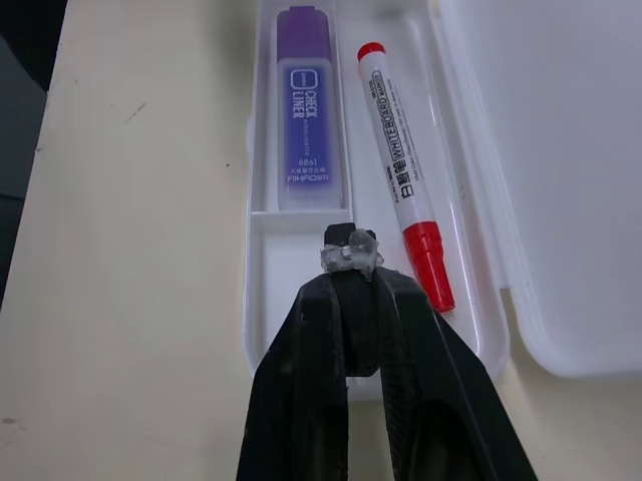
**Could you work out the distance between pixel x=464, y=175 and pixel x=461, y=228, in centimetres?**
Around 2.4 cm.

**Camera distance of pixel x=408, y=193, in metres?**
Around 0.160 m.

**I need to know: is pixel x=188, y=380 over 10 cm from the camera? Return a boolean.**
True

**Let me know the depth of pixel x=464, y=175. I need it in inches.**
Around 6.6 in.

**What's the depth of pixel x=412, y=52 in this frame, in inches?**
Around 7.7 in.

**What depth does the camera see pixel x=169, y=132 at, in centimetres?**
Around 17.7 cm.

